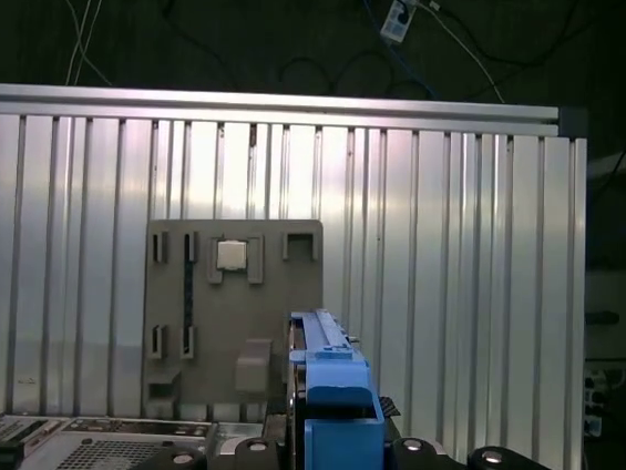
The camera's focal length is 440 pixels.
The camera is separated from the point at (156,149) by 53.4 cm.
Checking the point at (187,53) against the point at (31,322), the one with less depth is the point at (31,322).
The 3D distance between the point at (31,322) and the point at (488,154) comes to 59.3 cm.
